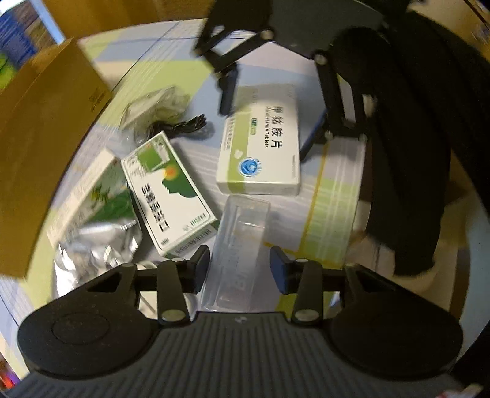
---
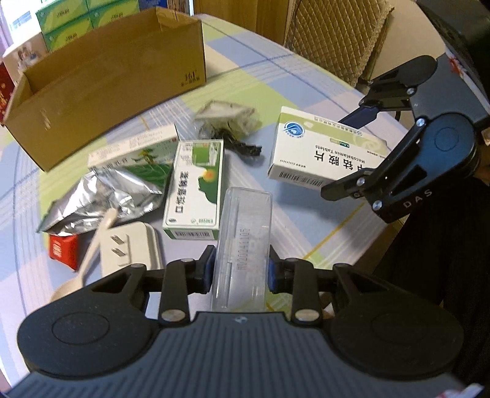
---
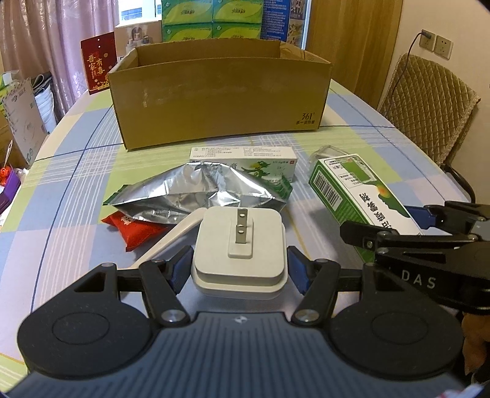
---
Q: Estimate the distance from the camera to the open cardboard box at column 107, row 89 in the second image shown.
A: About 253 mm
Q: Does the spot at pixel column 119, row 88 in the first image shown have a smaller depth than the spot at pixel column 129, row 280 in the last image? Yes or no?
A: No
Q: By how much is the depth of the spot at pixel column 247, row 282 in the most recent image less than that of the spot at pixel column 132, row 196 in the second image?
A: 83 mm
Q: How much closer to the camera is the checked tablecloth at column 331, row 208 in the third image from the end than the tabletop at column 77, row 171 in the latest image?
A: 96 mm
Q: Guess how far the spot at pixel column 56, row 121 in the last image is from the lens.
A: About 1153 mm
